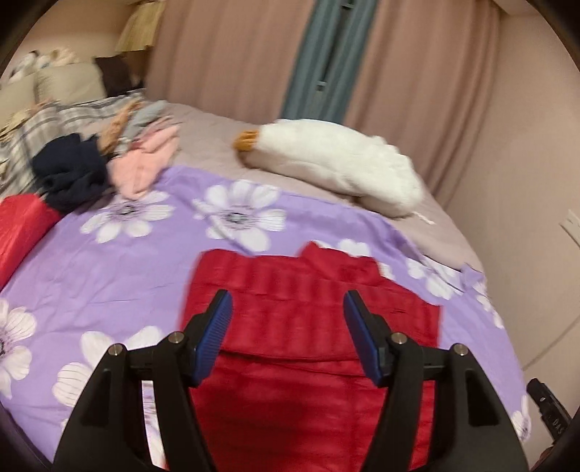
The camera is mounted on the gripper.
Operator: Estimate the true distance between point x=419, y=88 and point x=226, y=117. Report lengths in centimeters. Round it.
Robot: 119 cm.
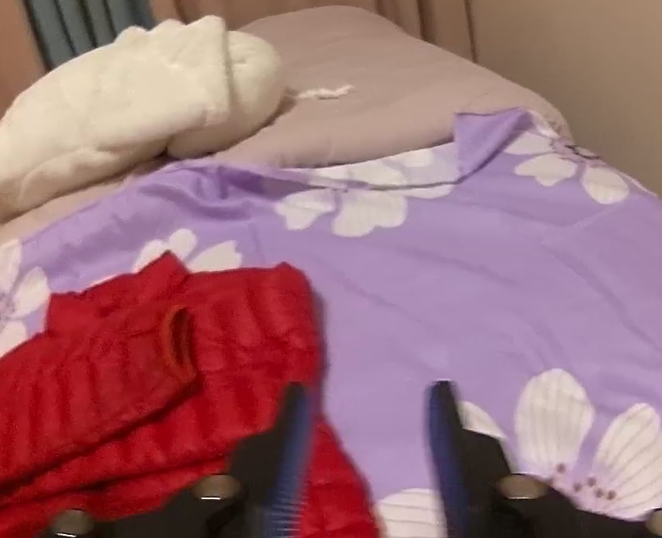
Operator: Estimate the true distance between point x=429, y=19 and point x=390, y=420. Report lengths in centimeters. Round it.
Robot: 140 cm.
